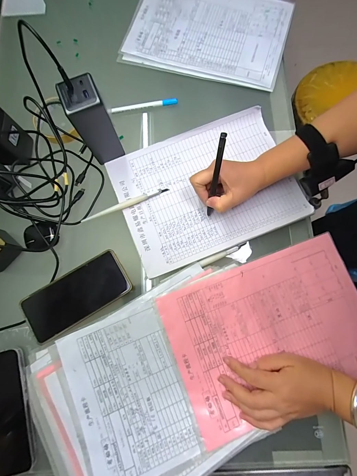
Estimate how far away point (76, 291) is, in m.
0.363
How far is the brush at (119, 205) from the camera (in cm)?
39.9
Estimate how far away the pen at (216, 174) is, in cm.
33.9
